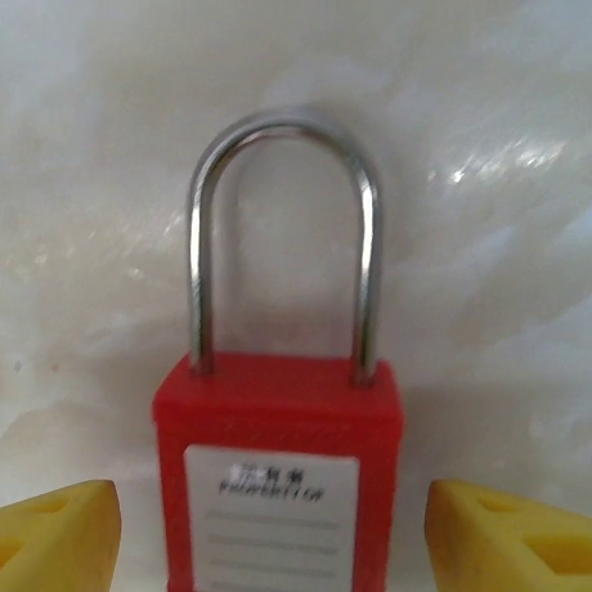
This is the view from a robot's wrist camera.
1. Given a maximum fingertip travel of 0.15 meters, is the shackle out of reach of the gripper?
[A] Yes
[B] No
B
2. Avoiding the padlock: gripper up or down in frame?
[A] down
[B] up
A
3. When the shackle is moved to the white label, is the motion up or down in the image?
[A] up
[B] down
B
